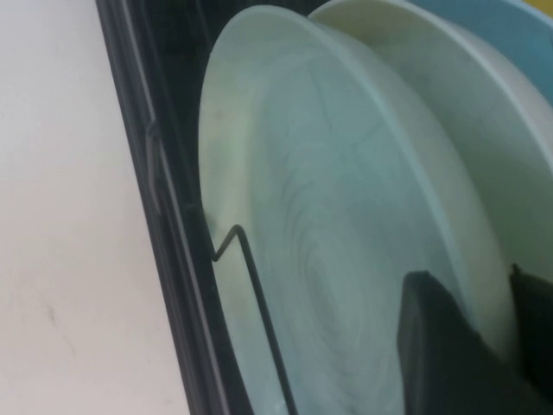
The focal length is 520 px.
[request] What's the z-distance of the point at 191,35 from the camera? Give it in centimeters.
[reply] 30.6 cm
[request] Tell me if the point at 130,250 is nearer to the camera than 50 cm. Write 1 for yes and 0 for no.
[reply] 1
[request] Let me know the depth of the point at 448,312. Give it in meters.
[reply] 0.094 m
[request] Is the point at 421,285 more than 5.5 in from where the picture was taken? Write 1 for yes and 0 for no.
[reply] 0
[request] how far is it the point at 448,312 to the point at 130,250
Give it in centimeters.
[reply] 21.9 cm
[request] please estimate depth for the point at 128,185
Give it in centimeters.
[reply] 29.7 cm
